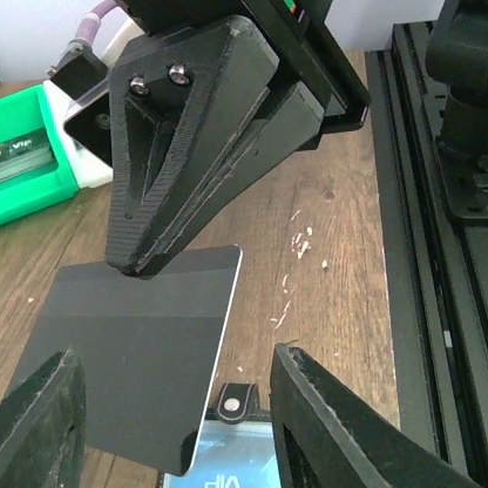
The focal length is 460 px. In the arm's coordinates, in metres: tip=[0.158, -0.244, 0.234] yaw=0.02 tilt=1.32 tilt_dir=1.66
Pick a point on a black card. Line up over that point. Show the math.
Black card: pixel (146, 334)
Going straight down, the gripper lands at: (191, 405)
Error right in the picture ≈ -0.013 m
Error up in the picture ≈ 0.022 m
Picture right, in the arm's axes = (cos(yaw), sin(yaw)) = (cos(0.02), sin(0.02)) = (1.000, 0.020)
Picture up, in the arm's axes = (-sin(yaw), cos(yaw)) = (-0.020, 1.000)
Move = error right · picture right + error up · picture up = -0.013 · (1.000, 0.020) + 0.022 · (-0.020, 1.000) = (-0.013, 0.022) m
Goal = tip + move = (0.158, -0.244) + (-0.013, 0.022) = (0.145, -0.222) m
Distance to move = √((-0.013)² + 0.022²) = 0.026 m
Lined up before moving (within 0.02 m)? 0.026 ≥ 0.02, so no
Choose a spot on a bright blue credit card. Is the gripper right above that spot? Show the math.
Bright blue credit card: pixel (235, 458)
Going straight down, the gripper lands at: (191, 405)
Error right in the picture ≈ -0.015 m (as if seen from straight overhead; perspective puts the point's pixel right of the landing spot)
Error up in the picture ≈ 0.066 m (as if seen from straight overhead; perspective puts the point's pixel below the landing spot)
Picture right, in the arm's axes = (cos(yaw), sin(yaw)) = (cos(0.02), sin(0.02)) = (1.000, 0.020)
Picture up, in the arm's axes = (-sin(yaw), cos(yaw)) = (-0.020, 1.000)
Move = error right · picture right + error up · picture up = -0.015 · (1.000, 0.020) + 0.066 · (-0.020, 1.000) = (-0.016, 0.066) m
Goal = tip + move = (0.158, -0.244) + (-0.016, 0.066) = (0.142, -0.178) m
Distance to move = √((-0.016)² + 0.066²) = 0.068 m
Lined up (within 0.02 m)? 0.068 ≥ 0.02, so no
